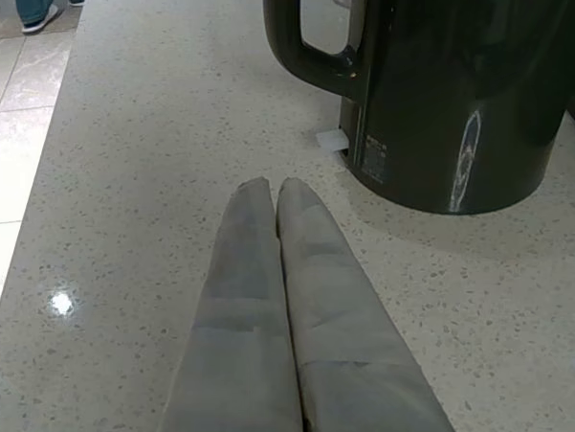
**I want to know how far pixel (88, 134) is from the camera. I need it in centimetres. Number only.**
50.4

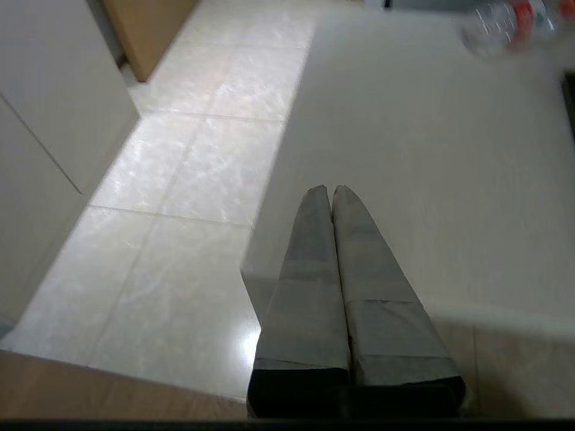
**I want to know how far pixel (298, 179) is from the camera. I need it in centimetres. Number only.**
53.4

